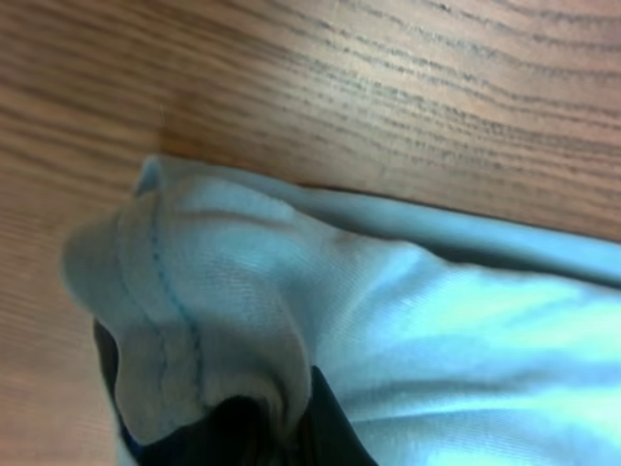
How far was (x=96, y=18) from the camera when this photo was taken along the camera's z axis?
12.5 cm

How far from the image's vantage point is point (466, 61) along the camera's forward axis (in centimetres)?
14.2

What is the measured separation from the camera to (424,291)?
0.159m

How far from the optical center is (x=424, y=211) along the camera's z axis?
0.522ft

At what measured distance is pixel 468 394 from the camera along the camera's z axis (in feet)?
0.589

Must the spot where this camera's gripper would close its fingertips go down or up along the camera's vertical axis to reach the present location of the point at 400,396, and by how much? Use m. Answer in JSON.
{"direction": "down", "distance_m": 0.033}

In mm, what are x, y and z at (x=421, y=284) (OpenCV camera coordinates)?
(41, 19, 158)

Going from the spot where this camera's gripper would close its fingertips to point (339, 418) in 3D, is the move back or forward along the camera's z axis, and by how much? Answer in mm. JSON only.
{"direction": "back", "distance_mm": 26}

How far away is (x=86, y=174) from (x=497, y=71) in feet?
0.476

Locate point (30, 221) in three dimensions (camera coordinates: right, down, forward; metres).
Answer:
(-0.103, -0.004, 0.147)

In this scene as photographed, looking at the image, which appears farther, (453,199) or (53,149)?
(453,199)

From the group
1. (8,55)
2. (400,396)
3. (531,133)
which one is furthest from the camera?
(400,396)

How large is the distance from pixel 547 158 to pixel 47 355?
0.699 feet

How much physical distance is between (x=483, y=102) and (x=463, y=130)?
11 millimetres

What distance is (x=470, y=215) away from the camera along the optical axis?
163 millimetres

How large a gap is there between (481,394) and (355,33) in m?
0.151

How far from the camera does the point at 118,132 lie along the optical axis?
0.139 m

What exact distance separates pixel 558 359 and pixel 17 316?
0.223 metres

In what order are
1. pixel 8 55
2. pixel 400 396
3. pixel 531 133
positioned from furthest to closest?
1. pixel 400 396
2. pixel 531 133
3. pixel 8 55

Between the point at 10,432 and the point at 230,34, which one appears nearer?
the point at 230,34

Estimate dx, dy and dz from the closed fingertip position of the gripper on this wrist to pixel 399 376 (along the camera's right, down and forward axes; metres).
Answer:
(0.042, 0.024, 0.077)

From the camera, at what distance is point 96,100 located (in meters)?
0.134

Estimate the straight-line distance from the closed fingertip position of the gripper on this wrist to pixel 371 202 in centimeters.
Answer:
8.1

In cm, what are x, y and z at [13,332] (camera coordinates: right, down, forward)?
(-12.2, 4.1, 16.4)

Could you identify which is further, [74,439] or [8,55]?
[74,439]

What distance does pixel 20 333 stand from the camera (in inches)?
6.47
